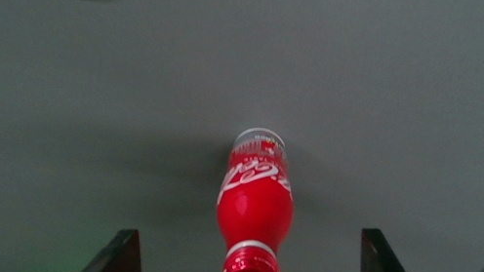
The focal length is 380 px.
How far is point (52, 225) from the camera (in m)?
0.386
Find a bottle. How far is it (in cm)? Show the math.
Position in the image: (256, 204)
Opposite edges: (218, 220), (291, 220)
Apparent span = 291 − 218 = 73 px
True span ≈ 4.8 cm
Distance = focal length × true span ÷ apparent span = 380 × 4.8 ÷ 73 = 25.0 cm
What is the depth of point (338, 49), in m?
0.348
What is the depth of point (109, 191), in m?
0.379
